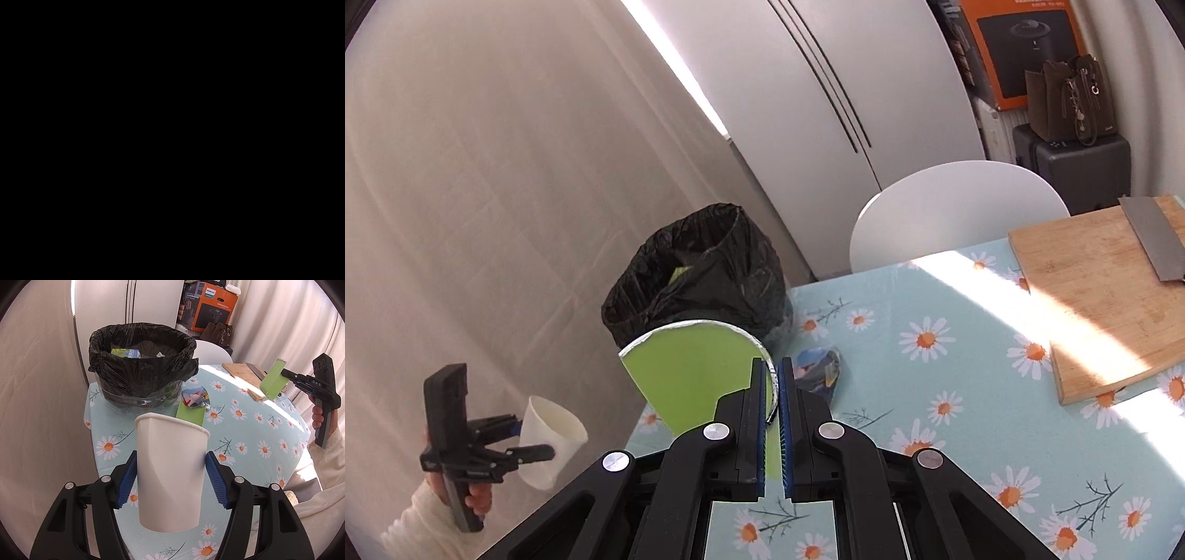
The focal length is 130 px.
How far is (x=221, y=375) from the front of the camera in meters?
0.537

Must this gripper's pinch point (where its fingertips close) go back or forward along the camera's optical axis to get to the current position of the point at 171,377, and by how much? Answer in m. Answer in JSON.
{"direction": "forward", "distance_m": 0.105}

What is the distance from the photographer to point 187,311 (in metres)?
0.958

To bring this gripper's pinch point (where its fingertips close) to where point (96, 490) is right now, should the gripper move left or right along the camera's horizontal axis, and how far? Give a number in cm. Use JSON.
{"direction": "left", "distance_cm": 4.4}

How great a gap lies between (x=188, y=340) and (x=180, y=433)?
25.8 cm

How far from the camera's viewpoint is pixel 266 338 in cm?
76.2

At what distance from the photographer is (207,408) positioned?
39.6 centimetres

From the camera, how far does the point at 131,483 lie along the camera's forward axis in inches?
3.41

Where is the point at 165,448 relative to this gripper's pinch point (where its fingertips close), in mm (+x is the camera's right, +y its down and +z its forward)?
(-5, -14, -37)

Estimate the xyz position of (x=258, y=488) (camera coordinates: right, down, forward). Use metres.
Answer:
(0.059, 0.047, 0.067)

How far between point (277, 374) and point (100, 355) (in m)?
0.338

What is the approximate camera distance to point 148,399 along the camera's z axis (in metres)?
0.268

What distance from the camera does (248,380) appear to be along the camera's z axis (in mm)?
541

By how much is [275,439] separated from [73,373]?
3.791ft

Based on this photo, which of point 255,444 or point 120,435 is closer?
point 120,435

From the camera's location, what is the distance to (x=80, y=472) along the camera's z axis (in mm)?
499

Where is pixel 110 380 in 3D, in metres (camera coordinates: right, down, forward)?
(-0.109, -0.070, 0.208)

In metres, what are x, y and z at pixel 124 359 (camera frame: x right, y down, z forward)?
(-0.075, -0.094, 0.182)

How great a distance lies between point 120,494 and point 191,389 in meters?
0.384

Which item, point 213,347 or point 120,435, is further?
point 213,347

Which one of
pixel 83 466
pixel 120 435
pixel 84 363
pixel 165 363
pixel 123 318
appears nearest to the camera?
pixel 165 363

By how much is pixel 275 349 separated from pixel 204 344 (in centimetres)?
74.2

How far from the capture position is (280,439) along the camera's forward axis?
1.251 feet

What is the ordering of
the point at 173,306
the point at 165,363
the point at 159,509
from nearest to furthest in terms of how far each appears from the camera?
the point at 159,509, the point at 165,363, the point at 173,306

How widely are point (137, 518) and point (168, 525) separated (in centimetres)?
17.9

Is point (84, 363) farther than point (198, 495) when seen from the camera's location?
Yes

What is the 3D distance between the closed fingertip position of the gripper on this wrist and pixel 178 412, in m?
0.229
